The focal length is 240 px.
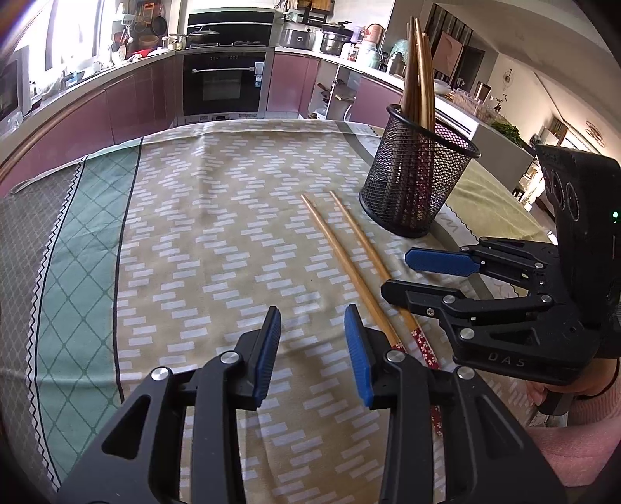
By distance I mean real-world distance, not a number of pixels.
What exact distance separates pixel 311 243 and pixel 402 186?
3.45 inches

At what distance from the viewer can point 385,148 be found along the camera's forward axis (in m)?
0.180

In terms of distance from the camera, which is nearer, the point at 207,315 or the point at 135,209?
the point at 207,315

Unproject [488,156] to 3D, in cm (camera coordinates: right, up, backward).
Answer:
(65.2, 35.1, -65.0)

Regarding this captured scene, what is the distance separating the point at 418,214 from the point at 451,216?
97 millimetres

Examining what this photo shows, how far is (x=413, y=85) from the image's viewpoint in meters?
0.172

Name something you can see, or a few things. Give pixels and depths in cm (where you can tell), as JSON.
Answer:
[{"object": "oven", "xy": [223, 83], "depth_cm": 170.2}, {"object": "patterned tablecloth", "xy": [217, 217], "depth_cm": 17.8}, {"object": "black mesh holder", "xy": [417, 182]}]

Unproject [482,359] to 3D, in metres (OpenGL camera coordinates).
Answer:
(0.076, -0.049, -0.078)

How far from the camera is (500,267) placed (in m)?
0.133

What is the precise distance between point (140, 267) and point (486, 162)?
100.2 centimetres

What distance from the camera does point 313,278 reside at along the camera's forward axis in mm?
160

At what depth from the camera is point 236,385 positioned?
0.065 meters

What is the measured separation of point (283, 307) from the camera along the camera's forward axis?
14.2 centimetres

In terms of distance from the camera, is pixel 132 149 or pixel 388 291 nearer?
pixel 388 291

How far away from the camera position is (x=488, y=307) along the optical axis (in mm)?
94

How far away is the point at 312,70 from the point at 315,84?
169 millimetres

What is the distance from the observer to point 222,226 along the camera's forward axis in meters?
0.173
